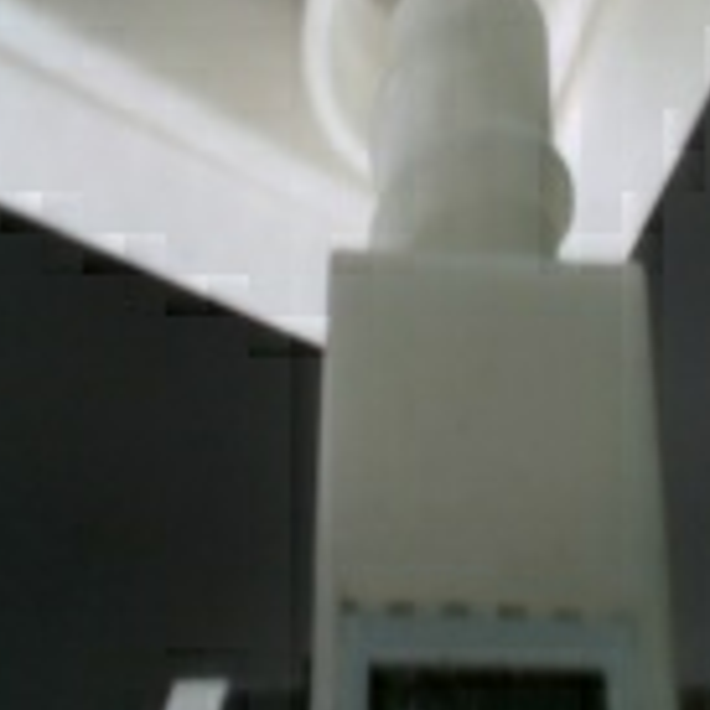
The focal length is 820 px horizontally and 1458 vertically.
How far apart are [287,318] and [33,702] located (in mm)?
160

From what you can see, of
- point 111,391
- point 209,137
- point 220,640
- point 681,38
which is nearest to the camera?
point 681,38

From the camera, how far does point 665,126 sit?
134mm

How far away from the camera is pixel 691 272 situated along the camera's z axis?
18.7 cm

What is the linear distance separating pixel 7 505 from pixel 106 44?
0.116m

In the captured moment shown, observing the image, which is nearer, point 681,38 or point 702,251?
point 681,38

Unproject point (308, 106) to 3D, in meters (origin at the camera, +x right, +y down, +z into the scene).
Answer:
(-0.009, -0.026, 0.154)

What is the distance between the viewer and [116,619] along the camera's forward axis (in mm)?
257

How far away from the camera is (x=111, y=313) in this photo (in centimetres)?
20.3

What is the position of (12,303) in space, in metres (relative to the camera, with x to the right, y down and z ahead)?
(-0.081, -0.007, 0.203)

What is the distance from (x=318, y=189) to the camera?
0.153 m

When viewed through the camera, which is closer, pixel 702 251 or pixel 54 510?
pixel 702 251

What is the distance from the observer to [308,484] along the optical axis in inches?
8.86

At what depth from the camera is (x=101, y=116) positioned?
0.147m

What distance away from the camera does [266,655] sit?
10.35 inches

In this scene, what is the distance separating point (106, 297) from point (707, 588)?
17.5 centimetres

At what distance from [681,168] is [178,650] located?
0.563 ft

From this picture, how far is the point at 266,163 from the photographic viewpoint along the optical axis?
5.95 inches

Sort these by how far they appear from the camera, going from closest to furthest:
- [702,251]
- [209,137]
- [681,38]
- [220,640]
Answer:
[681,38], [209,137], [702,251], [220,640]

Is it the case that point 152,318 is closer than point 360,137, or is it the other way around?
point 360,137

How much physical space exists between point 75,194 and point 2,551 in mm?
115

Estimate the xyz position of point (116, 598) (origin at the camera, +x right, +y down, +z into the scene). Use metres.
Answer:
(-0.071, 0.041, 0.253)
